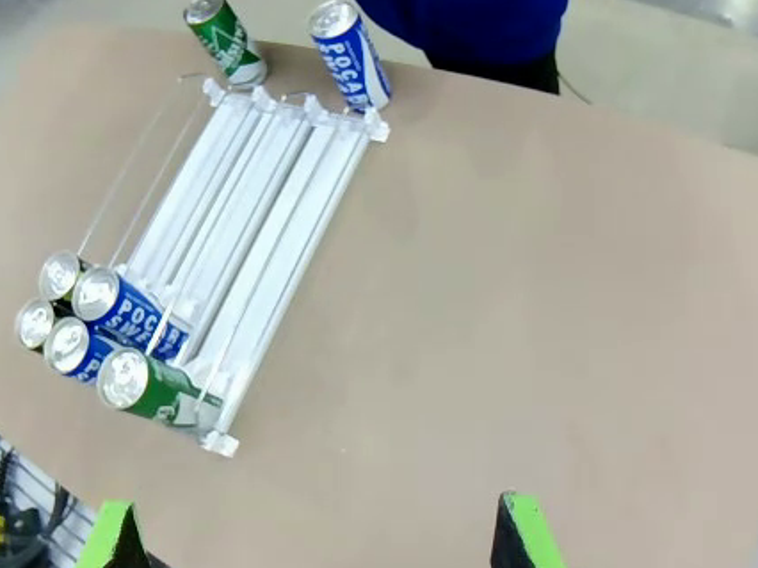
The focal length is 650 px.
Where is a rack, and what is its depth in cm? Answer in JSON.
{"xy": [228, 243], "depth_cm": 68.8}
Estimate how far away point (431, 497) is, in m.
0.54
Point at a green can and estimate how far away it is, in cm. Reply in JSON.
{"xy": [137, 385], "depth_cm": 50.2}
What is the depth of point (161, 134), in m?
0.79
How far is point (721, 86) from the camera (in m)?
1.51
